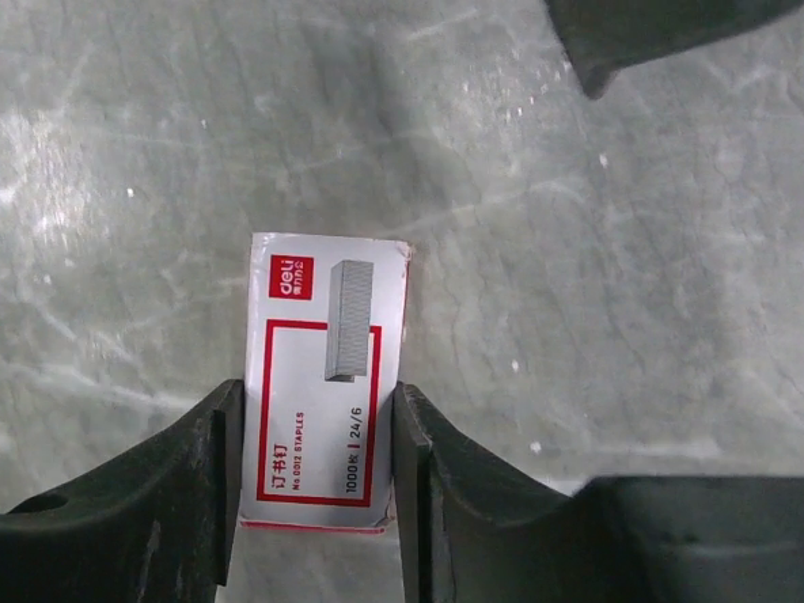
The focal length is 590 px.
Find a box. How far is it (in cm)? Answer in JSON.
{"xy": [326, 281], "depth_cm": 13.8}
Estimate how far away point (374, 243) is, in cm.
13.8
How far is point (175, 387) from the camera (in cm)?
15.3
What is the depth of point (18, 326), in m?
0.15
